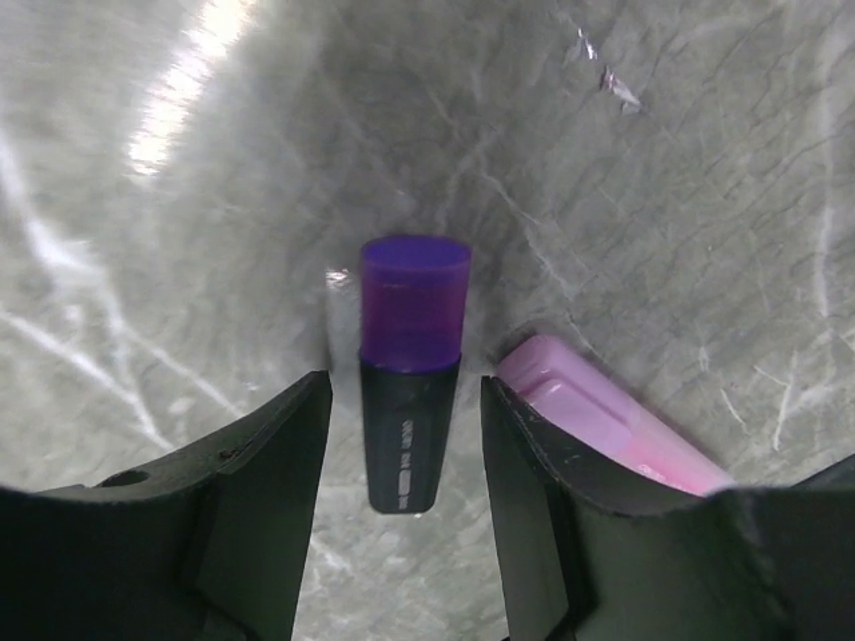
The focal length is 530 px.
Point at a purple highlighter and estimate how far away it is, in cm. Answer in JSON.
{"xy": [414, 274], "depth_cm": 11.8}
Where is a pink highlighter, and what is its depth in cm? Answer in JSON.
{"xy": [556, 381], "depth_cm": 14.5}
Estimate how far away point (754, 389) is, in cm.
17.6
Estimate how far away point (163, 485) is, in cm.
7.0
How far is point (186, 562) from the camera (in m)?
0.061
